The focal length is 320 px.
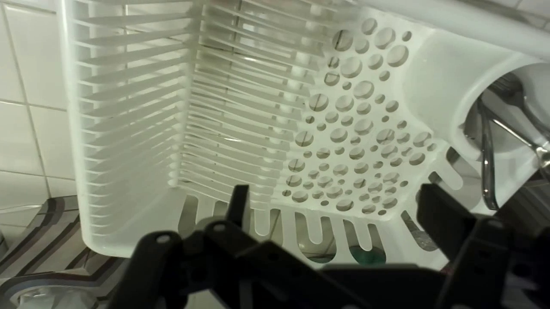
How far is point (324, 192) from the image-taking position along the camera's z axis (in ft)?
1.550

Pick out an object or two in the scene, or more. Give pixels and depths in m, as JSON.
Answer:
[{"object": "utensils", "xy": [486, 159], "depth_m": 0.324}]

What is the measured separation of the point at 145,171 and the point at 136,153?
45 mm

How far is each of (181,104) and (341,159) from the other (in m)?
0.222

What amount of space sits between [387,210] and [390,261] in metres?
0.077

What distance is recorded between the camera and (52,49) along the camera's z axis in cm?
33.6

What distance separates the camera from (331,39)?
33.9 centimetres

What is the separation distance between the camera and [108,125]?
31.1 cm

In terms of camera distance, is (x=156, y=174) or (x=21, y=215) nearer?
(x=156, y=174)

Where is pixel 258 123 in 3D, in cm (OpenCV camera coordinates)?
(-2.4, -4.3, 39.7)

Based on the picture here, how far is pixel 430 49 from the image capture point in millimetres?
329

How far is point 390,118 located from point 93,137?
13.26 inches

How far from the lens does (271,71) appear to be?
13.96 inches

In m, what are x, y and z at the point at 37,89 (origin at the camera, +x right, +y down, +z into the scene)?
(-0.275, -0.078, 0.361)

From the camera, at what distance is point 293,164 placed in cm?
43.8

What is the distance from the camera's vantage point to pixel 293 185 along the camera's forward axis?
0.461 metres

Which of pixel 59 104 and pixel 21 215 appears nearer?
pixel 59 104

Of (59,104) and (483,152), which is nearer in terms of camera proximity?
(483,152)
